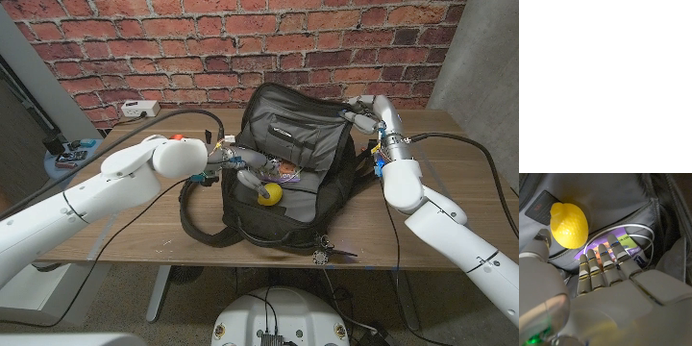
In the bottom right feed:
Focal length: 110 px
**From the viewpoint of this shot, is the lemon located at [569, 225] under 0.1 m away?
(a) No
(b) Yes**
(a) No

**Say which is more distant from the camera: point [524, 221] or point [630, 252].
(a) point [630, 252]
(b) point [524, 221]**
(a) point [630, 252]

**Compute the depth of point [661, 215] in camera coordinates.
(a) 0.336 m
(b) 0.201 m**
(b) 0.201 m

**Compute the depth of point [519, 237] in camera coordinates.
(a) 0.175 m
(b) 0.324 m**
(a) 0.175 m

**Which is nearer to us in this shot, point [545, 188] or point [640, 236]?
(a) point [640, 236]
(b) point [545, 188]**
(b) point [545, 188]

**In this picture, how far from the camera is point [596, 234]?
(a) 0.226 m
(b) 0.421 m
(c) 0.785 m
(d) 1.463 m**
(a) 0.226 m

